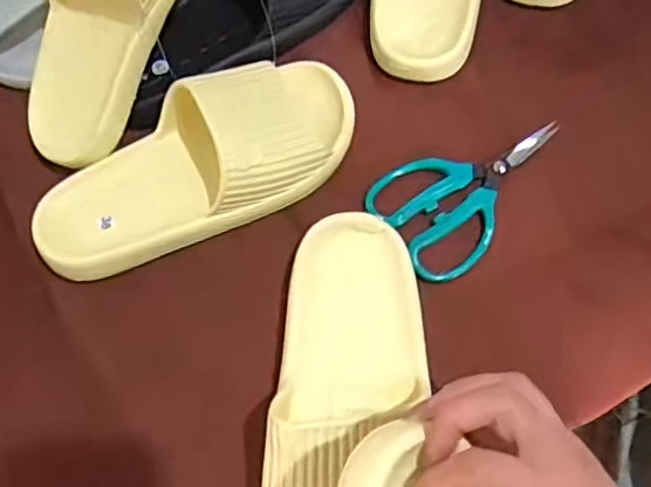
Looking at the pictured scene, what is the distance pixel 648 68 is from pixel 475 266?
21.1 centimetres

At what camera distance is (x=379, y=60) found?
1.826 feet

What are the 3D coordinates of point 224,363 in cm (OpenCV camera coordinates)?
(-7.1, 8.4, 48.8)

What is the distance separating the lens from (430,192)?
518mm

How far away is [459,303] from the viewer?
0.491 m

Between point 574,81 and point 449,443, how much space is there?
1.145ft

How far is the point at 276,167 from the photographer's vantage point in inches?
19.50

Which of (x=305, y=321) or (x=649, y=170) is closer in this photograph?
(x=305, y=321)

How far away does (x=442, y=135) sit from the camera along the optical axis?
54.2 cm

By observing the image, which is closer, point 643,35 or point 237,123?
point 237,123

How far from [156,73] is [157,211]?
0.392 ft

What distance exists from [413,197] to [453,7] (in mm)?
164

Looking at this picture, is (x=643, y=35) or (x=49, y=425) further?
(x=643, y=35)

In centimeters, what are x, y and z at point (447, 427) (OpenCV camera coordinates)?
(5.3, 8.0, 30.0)

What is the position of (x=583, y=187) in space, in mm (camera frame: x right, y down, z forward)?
(193, -41, 518)

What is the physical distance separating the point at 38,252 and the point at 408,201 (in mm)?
269

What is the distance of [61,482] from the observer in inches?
17.55

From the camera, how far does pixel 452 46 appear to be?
1.803 ft

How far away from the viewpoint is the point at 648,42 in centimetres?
55.3

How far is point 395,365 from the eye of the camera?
17.79 inches

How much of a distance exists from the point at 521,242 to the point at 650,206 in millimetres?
98
